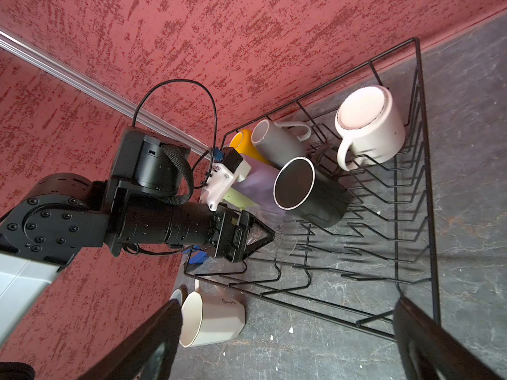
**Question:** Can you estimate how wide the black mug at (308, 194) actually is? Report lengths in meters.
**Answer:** Just about 0.068 m.

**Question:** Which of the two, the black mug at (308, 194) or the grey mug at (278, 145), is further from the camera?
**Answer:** The grey mug.

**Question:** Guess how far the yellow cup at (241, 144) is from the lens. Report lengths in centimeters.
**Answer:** I'd estimate 47.4 cm.

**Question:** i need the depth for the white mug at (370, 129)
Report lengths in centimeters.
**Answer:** 28.8 cm from the camera.

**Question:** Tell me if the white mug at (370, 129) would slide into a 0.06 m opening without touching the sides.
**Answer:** Nope

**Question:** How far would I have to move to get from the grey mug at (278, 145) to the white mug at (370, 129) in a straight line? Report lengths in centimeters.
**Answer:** Around 18.6 cm.

